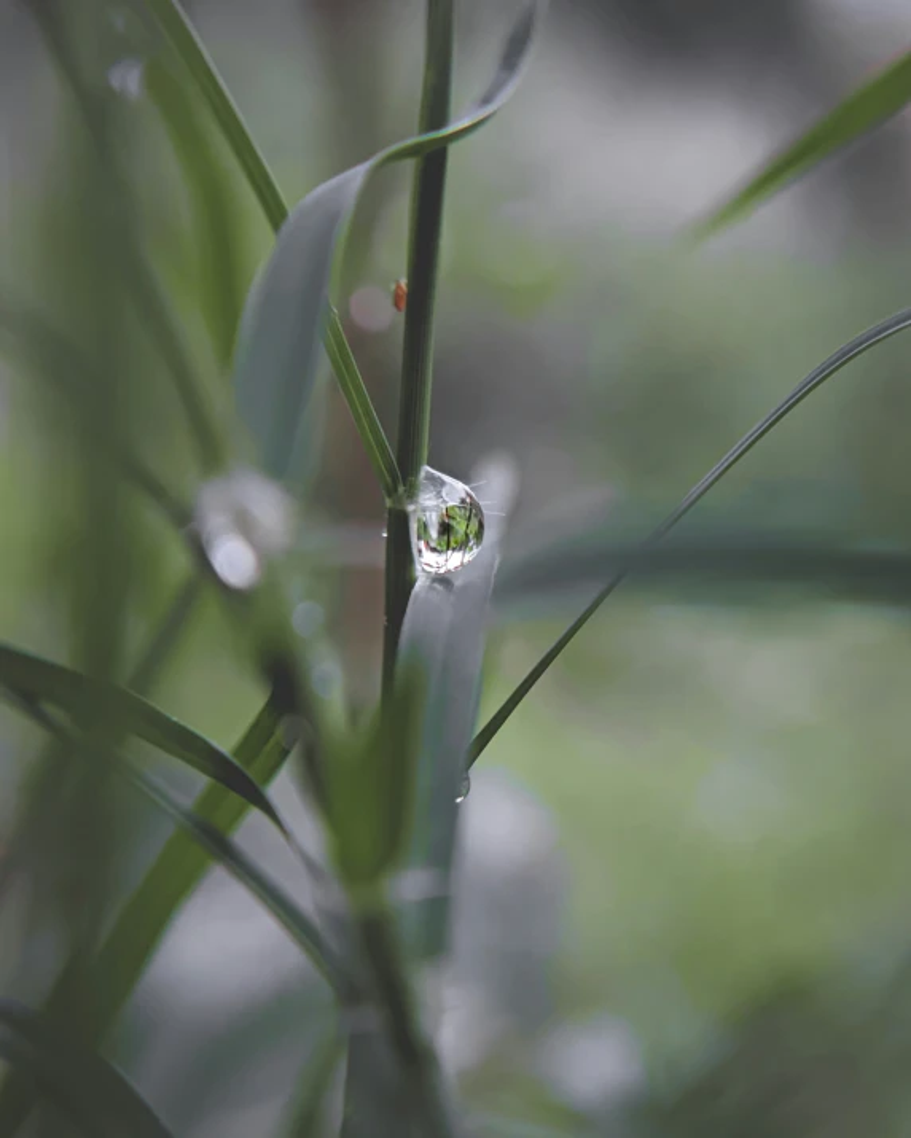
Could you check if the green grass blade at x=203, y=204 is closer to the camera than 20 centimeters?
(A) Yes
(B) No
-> (A)
